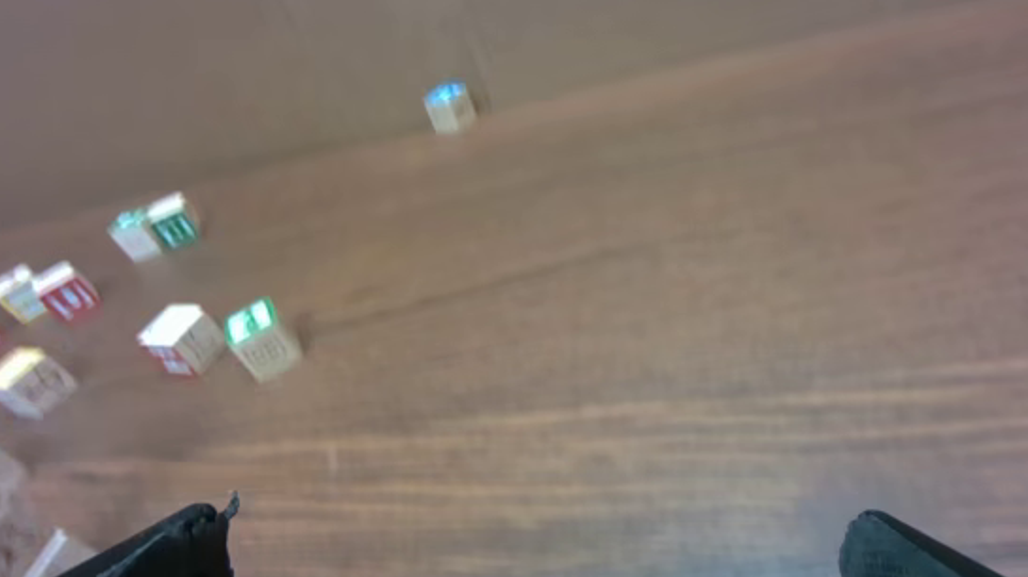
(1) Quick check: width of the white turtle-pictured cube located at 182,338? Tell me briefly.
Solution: Approximately 0.045 m.
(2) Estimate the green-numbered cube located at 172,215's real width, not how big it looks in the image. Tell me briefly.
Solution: I'd estimate 0.039 m.
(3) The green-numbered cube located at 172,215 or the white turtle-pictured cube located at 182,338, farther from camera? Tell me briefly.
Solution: Farther: the green-numbered cube
